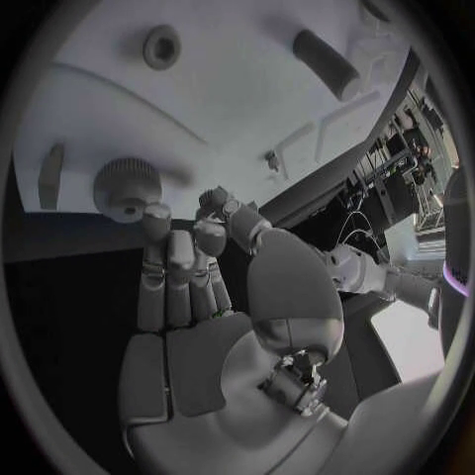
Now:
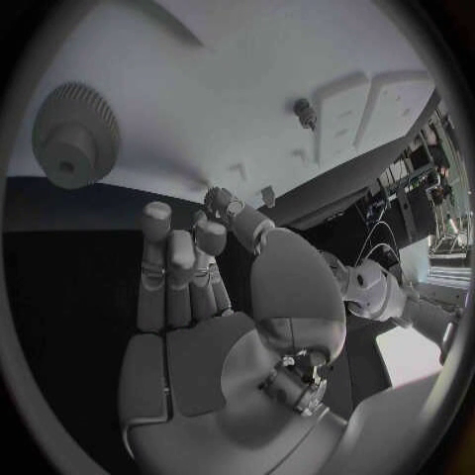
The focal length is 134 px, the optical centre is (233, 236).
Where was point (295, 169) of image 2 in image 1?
[271, 187]
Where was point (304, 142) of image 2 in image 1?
[274, 171]
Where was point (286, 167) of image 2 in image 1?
[264, 187]
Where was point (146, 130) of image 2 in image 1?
[175, 183]
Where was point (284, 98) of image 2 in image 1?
[257, 153]
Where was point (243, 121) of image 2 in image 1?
[233, 170]
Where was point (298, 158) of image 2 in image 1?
[271, 181]
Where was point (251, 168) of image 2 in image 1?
[238, 193]
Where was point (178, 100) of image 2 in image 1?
[196, 167]
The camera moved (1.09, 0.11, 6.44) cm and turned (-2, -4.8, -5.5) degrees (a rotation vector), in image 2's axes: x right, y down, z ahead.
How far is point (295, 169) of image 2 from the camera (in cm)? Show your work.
Match in image 1: (271, 187)
Lens distortion: too large to triangulate
Depth ≈ 17.1 cm
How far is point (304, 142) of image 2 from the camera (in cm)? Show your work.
Match in image 1: (274, 171)
Lens distortion: too large to triangulate
Depth ≈ 12.0 cm
